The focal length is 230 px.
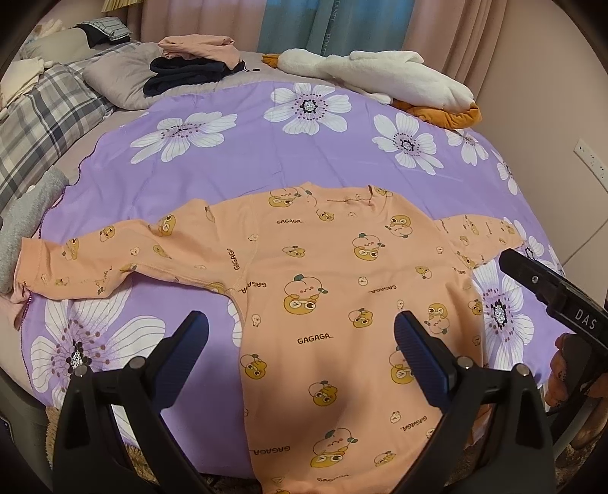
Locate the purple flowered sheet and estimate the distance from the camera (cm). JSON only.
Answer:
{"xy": [236, 152], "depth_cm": 39.5}

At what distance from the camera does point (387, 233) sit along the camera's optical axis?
0.31 meters

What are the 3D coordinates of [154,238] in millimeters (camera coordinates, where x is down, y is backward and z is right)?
(-12, -240, -182)

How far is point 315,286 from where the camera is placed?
0.24 m

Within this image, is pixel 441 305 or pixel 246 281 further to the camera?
pixel 441 305

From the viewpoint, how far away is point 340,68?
24.58 inches

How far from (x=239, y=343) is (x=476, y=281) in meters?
0.36

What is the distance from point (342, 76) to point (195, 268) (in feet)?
2.62

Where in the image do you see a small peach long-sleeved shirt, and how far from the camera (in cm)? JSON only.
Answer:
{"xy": [323, 288], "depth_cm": 24.4}

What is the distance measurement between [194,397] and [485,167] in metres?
0.96

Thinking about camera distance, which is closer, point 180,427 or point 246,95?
point 180,427

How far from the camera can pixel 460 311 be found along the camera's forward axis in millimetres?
248

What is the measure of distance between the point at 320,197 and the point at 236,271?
0.17 m

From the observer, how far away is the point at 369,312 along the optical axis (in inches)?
9.20

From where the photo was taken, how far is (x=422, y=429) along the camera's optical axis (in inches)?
6.21

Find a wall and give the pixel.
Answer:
(551, 95)

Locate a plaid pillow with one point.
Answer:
(45, 117)

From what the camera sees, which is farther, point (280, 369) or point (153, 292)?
point (153, 292)

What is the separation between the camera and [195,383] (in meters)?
0.16

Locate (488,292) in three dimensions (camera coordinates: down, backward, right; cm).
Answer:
(7.3, -29.1, 30.3)

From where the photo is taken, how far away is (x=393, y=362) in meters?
0.20
